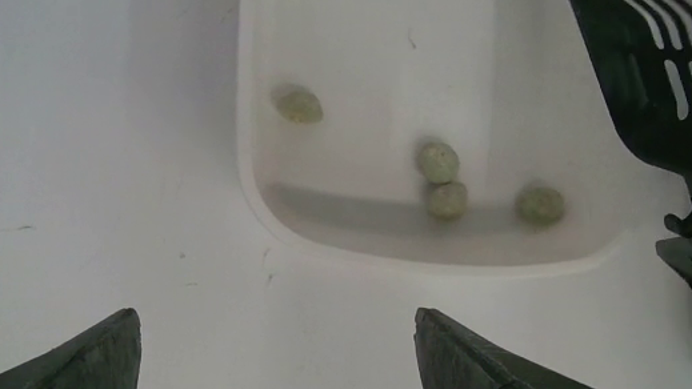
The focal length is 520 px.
- Which way, and how far, should the hand shift sideways to be centered on the slotted scoop? A rough figure will do. Answer in a sentence.
- Seen from the wrist camera, the slotted scoop is offset from the fingertips by 16 centimetres right.
- how far is the hand from the white tub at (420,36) at the finger tips
A rough figure will do. Answer in a sentence.
- Measured from the fingertips, the white tub is 34 centimetres away.
- How far must the end effector move forward until its tips are level with the slotted scoop? A rough figure will do. Answer in a sentence.
- The remaining forward travel before the fingers are even with the slotted scoop is 14 centimetres.
